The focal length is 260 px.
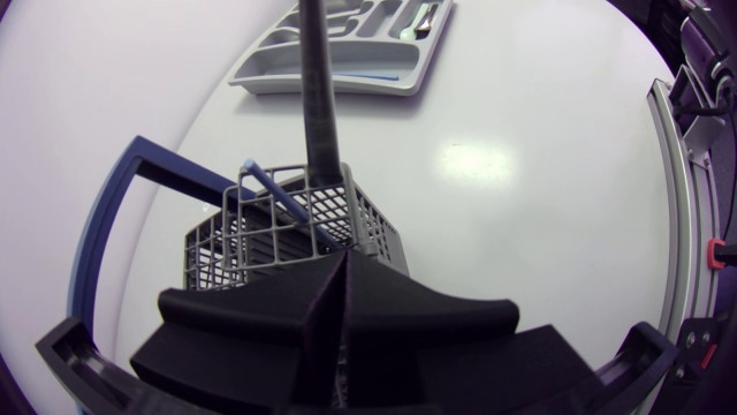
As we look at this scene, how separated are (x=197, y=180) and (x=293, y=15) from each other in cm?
51.1

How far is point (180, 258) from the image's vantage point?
0.358 metres

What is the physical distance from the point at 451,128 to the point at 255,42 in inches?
25.35

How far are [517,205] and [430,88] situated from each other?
0.580ft

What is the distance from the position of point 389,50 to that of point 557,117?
0.231 metres

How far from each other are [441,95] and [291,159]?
207mm

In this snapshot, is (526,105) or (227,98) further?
(227,98)

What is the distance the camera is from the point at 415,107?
29.3 centimetres

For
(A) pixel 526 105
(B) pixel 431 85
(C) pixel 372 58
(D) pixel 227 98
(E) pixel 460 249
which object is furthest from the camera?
(D) pixel 227 98

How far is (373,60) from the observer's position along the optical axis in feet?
1.143

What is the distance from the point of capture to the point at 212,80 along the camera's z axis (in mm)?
585

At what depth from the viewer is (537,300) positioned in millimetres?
162

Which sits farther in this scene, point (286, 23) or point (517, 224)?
point (286, 23)

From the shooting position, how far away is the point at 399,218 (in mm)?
245

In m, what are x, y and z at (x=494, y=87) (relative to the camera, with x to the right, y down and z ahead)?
(0.162, -0.119, 0.262)

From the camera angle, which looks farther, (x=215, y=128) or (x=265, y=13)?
(x=265, y=13)

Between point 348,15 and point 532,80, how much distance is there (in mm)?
354

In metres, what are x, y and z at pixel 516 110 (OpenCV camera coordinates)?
(0.174, -0.085, 0.239)

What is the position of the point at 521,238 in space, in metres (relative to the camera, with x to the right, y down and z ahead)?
(0.141, 0.043, 0.190)

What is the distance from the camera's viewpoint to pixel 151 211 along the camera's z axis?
18.72 inches

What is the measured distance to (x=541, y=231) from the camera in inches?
7.25

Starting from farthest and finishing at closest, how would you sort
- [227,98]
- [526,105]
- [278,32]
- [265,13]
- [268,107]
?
1. [265,13]
2. [227,98]
3. [278,32]
4. [268,107]
5. [526,105]

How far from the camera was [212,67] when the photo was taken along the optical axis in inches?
22.56
